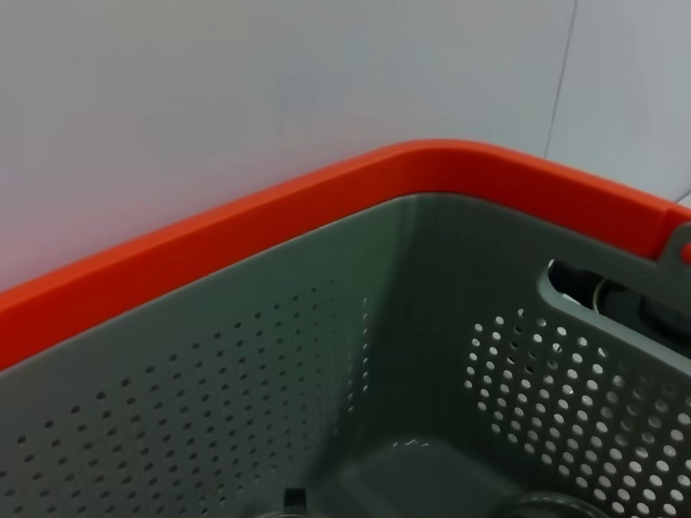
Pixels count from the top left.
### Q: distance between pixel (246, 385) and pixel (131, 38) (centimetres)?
15.8

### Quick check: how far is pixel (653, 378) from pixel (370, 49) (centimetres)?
18.7

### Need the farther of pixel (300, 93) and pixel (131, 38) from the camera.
pixel (300, 93)

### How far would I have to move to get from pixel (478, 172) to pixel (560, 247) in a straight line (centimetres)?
5.0

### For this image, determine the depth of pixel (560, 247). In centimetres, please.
29.3

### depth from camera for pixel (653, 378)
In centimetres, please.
28.6

